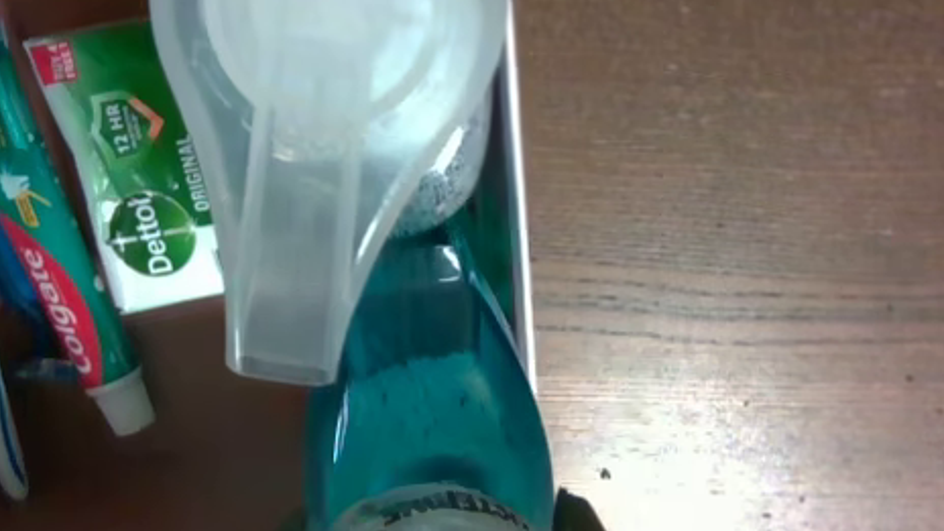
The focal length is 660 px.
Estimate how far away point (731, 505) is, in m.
0.29
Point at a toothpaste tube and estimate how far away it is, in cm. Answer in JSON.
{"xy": [17, 180], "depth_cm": 21.6}
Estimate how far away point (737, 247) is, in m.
0.25
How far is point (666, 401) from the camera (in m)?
0.27
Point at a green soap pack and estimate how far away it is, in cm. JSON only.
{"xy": [98, 68], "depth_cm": 19.3}
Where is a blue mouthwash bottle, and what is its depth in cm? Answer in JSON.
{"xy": [428, 468], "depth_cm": 8.4}
